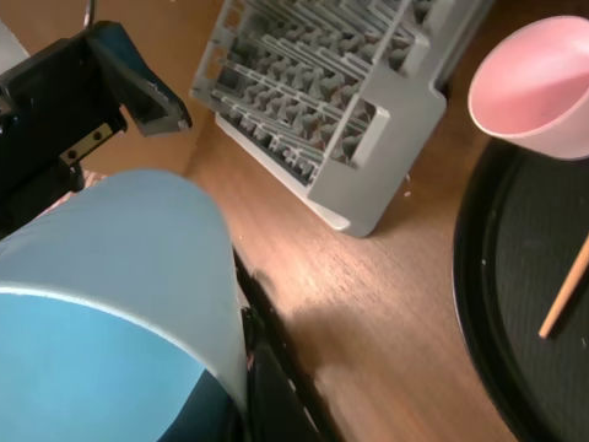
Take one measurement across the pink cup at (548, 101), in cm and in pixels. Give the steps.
Real size ~ 9.7 cm
Endpoints: (518, 31), (574, 158)
Size in pixels = sqrt((574 - 518)**2 + (158 - 31)**2) = 139 px
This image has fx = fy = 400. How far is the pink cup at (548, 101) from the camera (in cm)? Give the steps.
Depth = focal length * real size / size in pixels = 400 * 9.7 / 139 = 27.9 cm
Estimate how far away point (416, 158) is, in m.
0.419
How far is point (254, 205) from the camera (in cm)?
68.0
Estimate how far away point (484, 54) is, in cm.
38.0
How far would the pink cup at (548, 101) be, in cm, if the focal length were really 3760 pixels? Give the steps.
Depth = focal length * real size / size in pixels = 3760 * 9.7 / 139 = 262.4 cm
